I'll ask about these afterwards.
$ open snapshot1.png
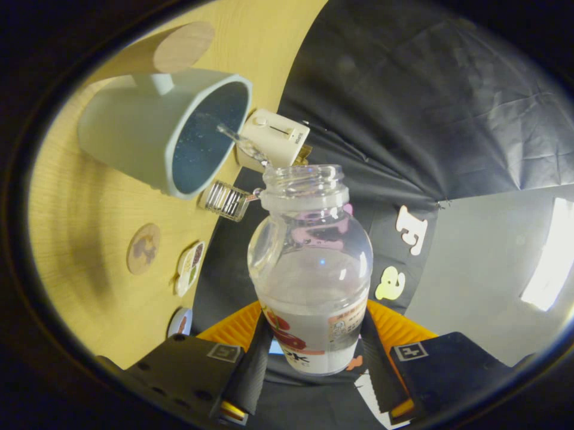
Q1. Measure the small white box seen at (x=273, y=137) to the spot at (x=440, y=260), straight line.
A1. 1528 mm

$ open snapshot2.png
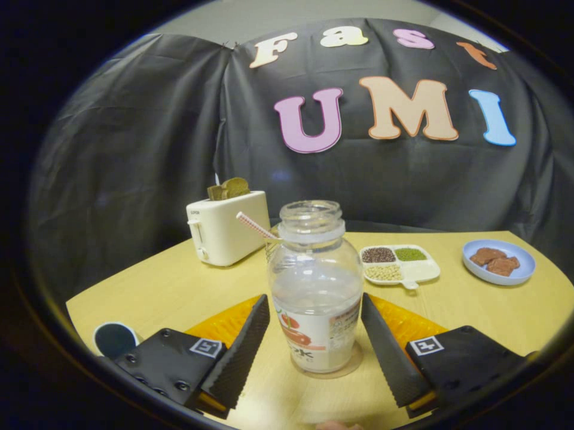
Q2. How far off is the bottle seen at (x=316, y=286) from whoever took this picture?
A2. 98 mm

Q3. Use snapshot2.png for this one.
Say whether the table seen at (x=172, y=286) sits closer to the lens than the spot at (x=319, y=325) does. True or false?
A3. false

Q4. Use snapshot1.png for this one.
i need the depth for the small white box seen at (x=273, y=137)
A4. 423 mm

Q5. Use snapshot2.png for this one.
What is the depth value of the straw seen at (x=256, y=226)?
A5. 321 mm

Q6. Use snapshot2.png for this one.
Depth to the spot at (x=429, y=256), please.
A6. 308 mm

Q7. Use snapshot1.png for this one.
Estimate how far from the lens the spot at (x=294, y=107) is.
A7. 870 mm

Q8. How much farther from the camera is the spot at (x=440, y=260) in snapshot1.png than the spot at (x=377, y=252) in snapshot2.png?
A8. 775 mm

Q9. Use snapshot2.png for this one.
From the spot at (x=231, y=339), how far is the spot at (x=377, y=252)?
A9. 353 mm

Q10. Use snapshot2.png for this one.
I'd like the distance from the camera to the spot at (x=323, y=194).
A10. 756 mm

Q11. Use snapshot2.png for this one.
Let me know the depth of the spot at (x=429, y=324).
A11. 71 mm

